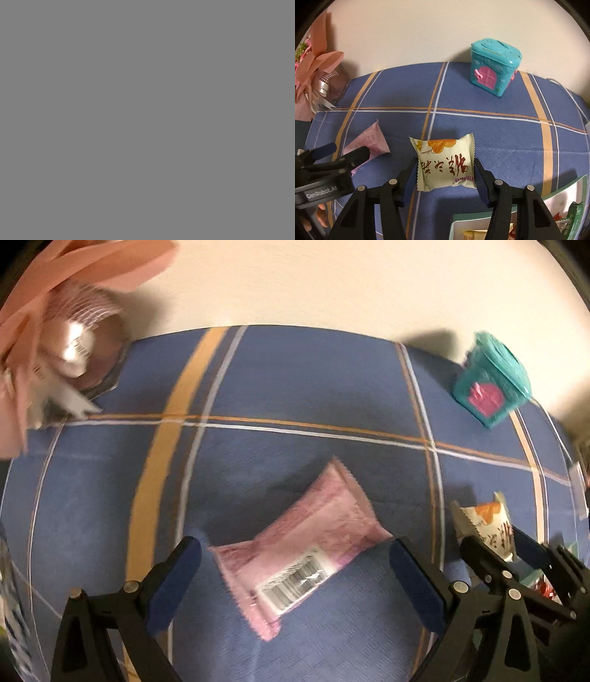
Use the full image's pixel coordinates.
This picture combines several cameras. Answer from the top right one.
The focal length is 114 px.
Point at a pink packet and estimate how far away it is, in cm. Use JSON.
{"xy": [368, 142], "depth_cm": 14.4}
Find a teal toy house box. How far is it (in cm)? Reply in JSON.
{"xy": [494, 68], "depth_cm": 14.2}
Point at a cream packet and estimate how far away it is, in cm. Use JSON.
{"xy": [445, 162], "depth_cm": 10.8}
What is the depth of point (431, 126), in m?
0.173
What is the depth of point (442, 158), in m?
0.110
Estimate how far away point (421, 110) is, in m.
0.188
